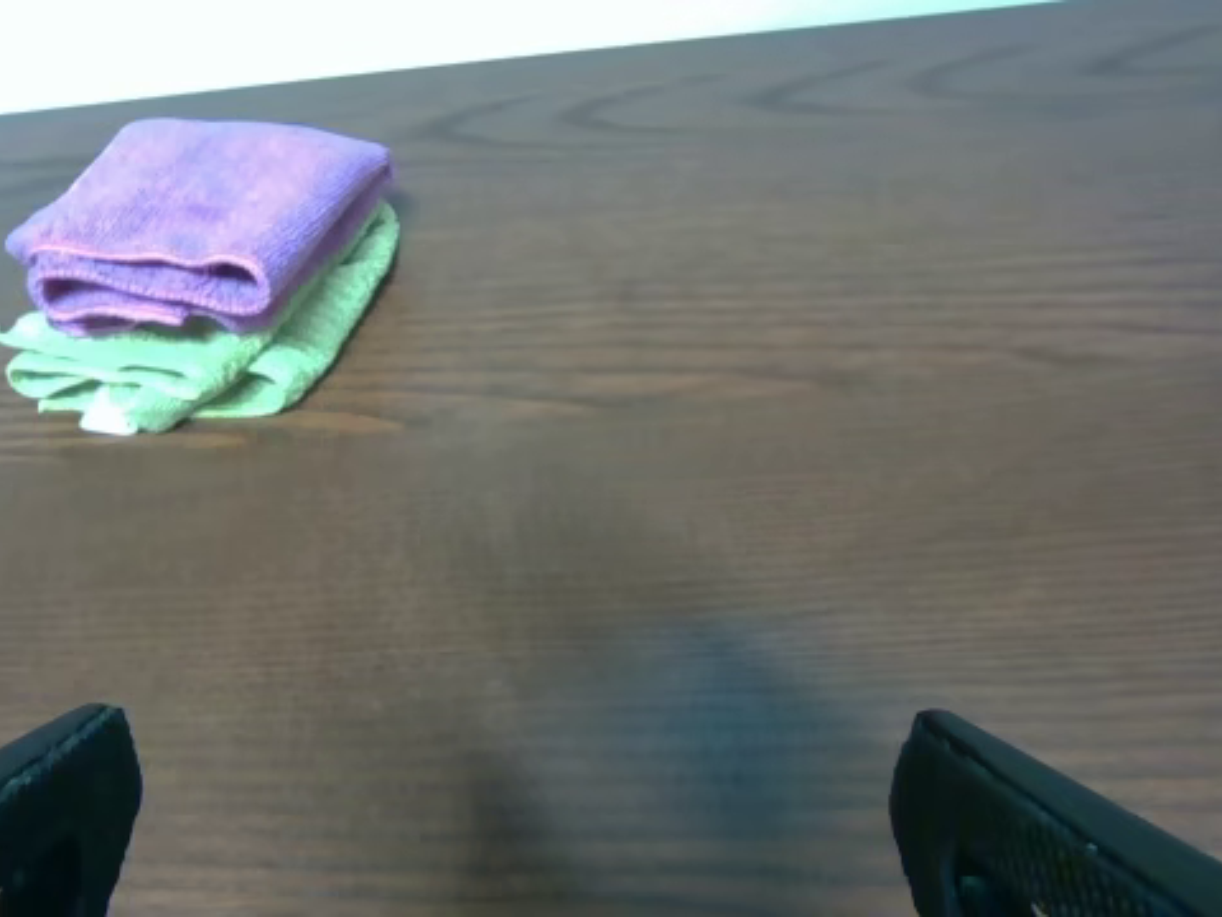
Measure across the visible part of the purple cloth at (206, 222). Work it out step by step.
Real span: about 13.1 cm
Endpoints: (15, 229), (364, 218)
Apparent span = sqrt((364 - 15)^2 + (229 - 218)^2) = 349 px
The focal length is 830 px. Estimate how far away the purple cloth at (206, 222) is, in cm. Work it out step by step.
Depth = focal length * real span / apparent span = 830 * 13.1 / 349 = 31.2 cm
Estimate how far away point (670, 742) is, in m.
0.224
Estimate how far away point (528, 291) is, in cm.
37.0
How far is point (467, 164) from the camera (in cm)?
45.7
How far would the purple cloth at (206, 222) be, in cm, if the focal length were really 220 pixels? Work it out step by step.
Depth = focal length * real span / apparent span = 220 * 13.1 / 349 = 8.3 cm
